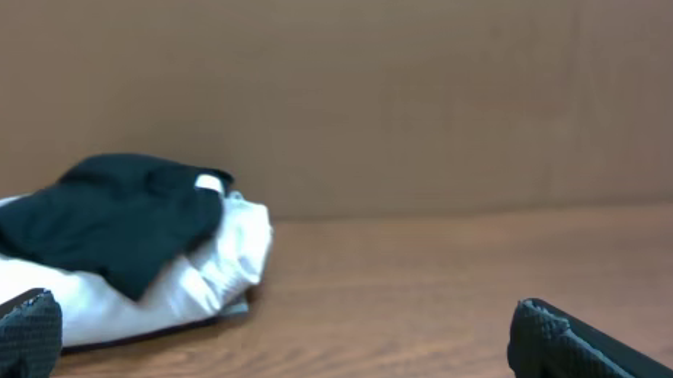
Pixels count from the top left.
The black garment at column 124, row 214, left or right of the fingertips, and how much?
15.9 cm left

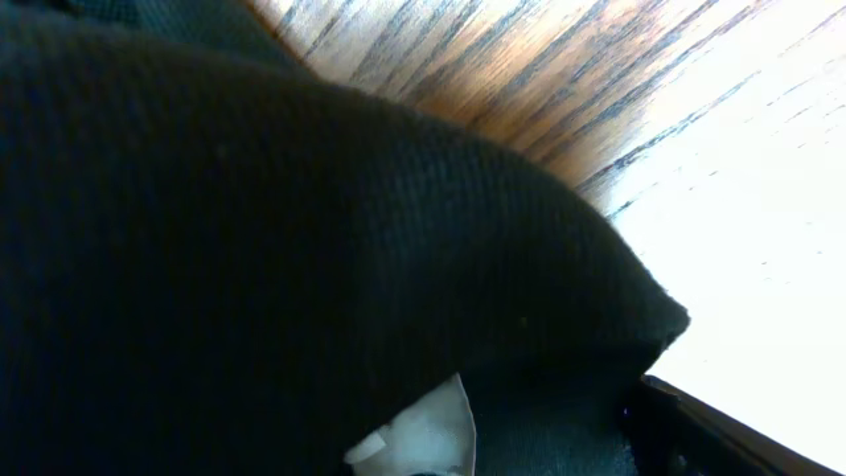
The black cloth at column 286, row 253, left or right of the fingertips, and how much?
1.8 cm left

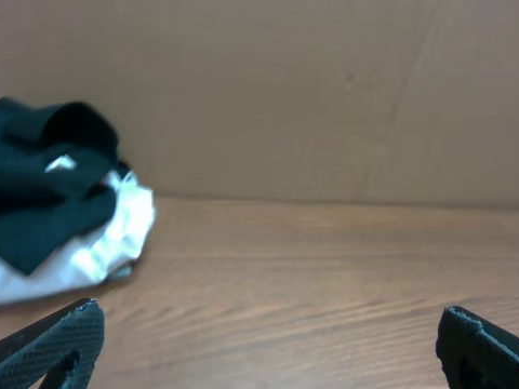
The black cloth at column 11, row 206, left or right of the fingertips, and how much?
25.9 cm left

